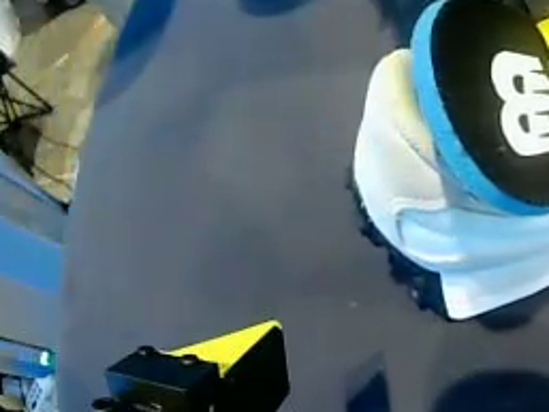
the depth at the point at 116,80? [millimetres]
400

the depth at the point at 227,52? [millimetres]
340

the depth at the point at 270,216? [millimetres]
267

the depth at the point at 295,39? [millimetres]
312

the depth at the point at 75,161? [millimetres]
1705

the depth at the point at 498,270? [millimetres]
168

